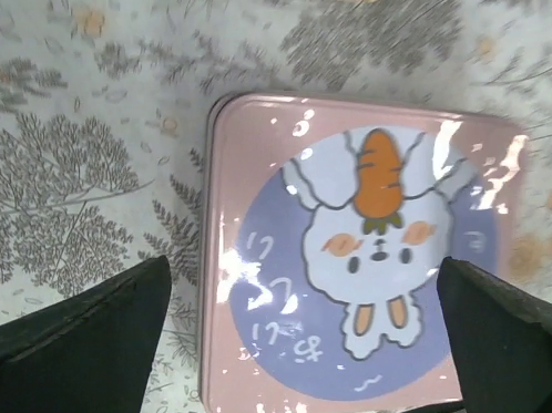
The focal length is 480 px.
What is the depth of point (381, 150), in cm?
25.1
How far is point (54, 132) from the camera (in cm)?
25.8
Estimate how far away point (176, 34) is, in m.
0.264
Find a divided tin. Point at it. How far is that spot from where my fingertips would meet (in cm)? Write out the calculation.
Where the fingertips would meet: pixel (305, 271), depth ≈ 14.9 cm
Divided tin: pixel (360, 189), depth ≈ 25.3 cm
Forward = object depth - fingertip depth = 25.3 - 14.9 = 10.4 cm
Right of the fingertips ≈ 2.8 cm
Down from the fingertips ≈ -3.0 cm
Distance = √(forward² + right² + down²) = √(10.4² + 2.8² + (-3.0)²) = 11.2 cm
